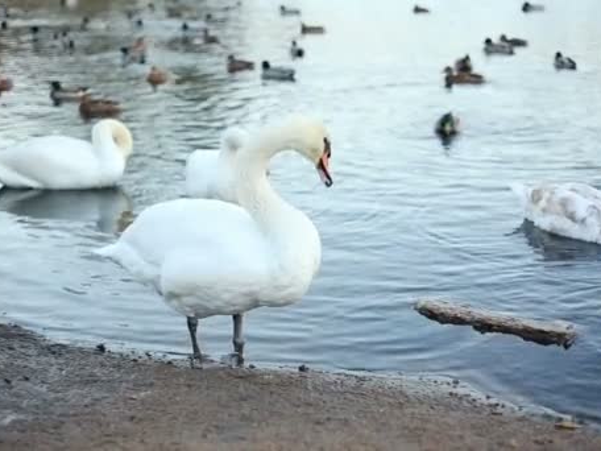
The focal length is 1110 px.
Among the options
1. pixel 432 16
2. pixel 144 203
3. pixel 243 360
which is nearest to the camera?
pixel 243 360

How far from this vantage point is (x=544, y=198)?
13.4m

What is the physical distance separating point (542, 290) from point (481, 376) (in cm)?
269

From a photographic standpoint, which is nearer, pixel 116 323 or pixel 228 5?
pixel 116 323

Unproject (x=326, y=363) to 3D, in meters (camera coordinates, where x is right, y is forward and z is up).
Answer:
(0.20, 8.85, -1.10)

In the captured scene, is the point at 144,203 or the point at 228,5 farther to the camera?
the point at 228,5

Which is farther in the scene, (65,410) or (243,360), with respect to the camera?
(243,360)

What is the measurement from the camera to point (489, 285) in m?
11.0

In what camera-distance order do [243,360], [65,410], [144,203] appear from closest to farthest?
[65,410]
[243,360]
[144,203]

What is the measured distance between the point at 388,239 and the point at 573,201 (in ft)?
7.60

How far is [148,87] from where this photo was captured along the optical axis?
28.5m

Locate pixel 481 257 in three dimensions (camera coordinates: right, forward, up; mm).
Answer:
(1958, 12013, -349)

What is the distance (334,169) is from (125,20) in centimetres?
3490

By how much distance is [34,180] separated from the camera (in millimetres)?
16598

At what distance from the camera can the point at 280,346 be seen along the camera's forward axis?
30.4ft

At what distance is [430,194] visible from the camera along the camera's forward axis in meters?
15.1

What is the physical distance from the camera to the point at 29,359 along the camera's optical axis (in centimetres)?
846

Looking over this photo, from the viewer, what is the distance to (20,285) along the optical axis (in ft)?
36.9

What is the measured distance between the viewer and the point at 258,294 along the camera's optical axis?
7828 mm

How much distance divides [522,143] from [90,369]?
11912 mm

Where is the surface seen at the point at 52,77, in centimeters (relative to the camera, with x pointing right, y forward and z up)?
(-690, 3090, 412)

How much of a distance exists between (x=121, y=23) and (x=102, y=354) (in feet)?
137

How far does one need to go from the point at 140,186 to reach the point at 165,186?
51cm
